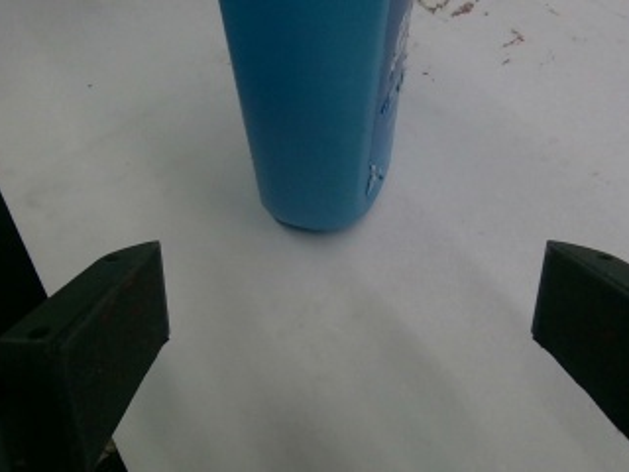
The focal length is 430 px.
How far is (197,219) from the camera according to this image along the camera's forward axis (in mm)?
168

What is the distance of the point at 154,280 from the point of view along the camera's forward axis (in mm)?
90

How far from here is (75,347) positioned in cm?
6.2

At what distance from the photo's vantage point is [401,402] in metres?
0.135

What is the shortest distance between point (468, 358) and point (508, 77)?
13.9cm

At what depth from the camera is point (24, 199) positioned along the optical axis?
17.5 centimetres

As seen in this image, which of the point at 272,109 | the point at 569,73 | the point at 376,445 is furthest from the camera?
the point at 569,73

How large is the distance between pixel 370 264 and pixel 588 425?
0.275 ft

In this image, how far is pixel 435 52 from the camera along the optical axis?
21.4 centimetres

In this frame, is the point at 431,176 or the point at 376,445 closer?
the point at 376,445

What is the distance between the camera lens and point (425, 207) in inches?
6.69

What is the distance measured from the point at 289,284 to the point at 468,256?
0.067 metres

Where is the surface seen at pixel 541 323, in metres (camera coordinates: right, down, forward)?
(0.050, 0.019, 0.095)

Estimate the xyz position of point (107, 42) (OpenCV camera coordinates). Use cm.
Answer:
(-10.9, -10.1, 22.1)

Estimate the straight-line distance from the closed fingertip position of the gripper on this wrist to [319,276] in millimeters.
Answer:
45

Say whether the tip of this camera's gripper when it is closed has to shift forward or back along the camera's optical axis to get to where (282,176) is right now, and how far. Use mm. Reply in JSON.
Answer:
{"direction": "forward", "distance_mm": 19}

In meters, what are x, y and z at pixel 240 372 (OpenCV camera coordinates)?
(-0.024, 0.045, 0.140)

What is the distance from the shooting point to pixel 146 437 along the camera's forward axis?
13.1 cm

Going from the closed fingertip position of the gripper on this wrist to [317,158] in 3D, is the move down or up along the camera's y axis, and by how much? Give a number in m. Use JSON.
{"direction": "up", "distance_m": 0.028}

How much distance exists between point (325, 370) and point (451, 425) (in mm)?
42

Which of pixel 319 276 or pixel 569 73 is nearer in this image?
pixel 319 276

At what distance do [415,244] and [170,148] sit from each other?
0.112 metres

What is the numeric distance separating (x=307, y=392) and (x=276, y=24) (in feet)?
0.347

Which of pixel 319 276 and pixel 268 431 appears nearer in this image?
pixel 268 431

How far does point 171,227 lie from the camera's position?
16.7 cm

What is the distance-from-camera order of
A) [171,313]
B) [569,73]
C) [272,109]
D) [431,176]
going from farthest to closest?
[569,73] > [431,176] > [171,313] > [272,109]

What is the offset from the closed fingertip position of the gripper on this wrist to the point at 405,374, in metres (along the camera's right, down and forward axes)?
(0.022, 0.039, 0.026)
